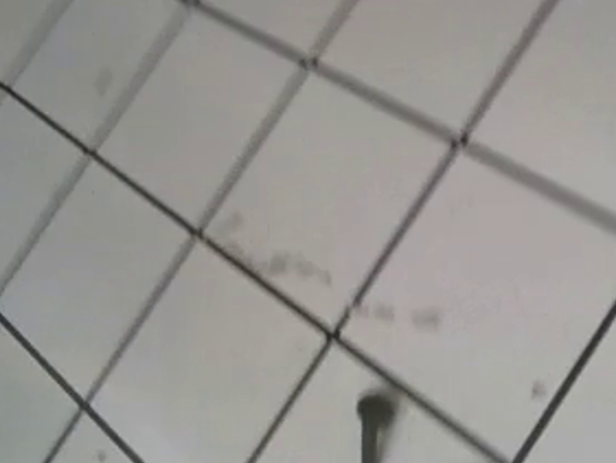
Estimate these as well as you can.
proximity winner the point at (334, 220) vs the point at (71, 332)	The point at (334, 220)
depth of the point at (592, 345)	31.3 cm
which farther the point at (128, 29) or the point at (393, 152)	The point at (128, 29)
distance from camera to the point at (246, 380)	39.4 cm
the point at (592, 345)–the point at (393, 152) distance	13.0 cm
